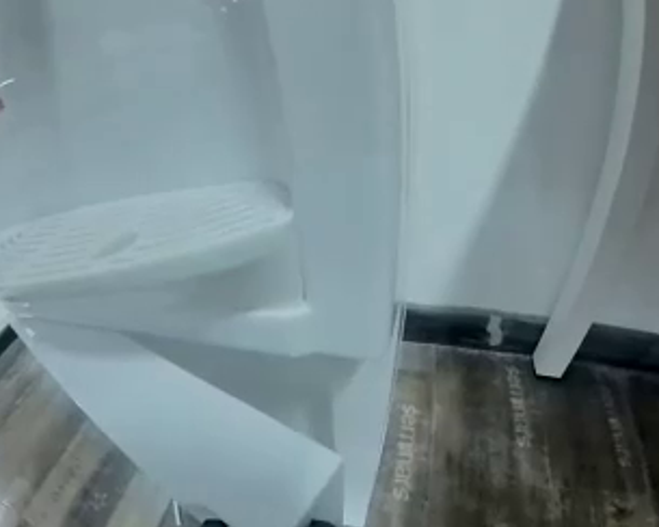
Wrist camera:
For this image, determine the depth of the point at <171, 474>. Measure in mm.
It's 88 millimeters away.
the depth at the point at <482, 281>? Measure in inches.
I'd estimate 22.8 inches.
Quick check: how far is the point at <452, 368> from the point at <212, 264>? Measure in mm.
Around 613 millimeters.
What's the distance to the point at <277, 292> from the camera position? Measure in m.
Its depth is about 0.109 meters.
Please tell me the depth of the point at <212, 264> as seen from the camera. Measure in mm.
The camera is 93 millimeters from the point at <212, 264>.
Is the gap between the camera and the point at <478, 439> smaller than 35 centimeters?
No.
